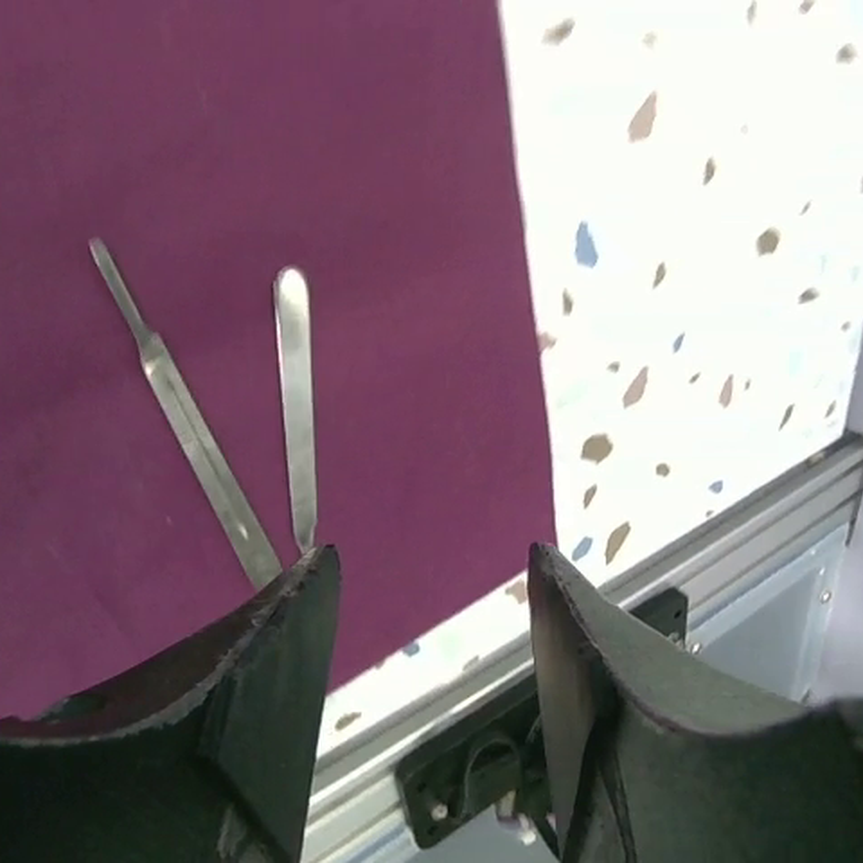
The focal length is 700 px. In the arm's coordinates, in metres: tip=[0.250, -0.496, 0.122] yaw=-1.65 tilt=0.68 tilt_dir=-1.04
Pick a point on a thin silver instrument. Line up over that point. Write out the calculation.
Thin silver instrument: pixel (240, 522)
Going straight down, the gripper lands at: (264, 387)
Gap right in the picture ≈ -0.015 m
Gap up in the picture ≈ -0.046 m
Picture right, in the arm's axes = (cos(yaw), sin(yaw)) = (cos(-1.65), sin(-1.65)) = (-0.079, -0.997)
Picture up, in the arm's axes = (-sin(yaw), cos(yaw)) = (0.997, -0.079)
Move = gap right × picture right + gap up × picture up = -0.015 × (-0.079, -0.997) + (-0.046) × (0.997, -0.079) = (-0.045, 0.019) m
Goal = tip + move = (0.250, -0.496) + (-0.045, 0.019) = (0.205, -0.477) m
Length of the move = √((-0.045)² + 0.019²) = 0.049 m
Already lined up (within 0.02 m)? 0.049 ≥ 0.02, so no
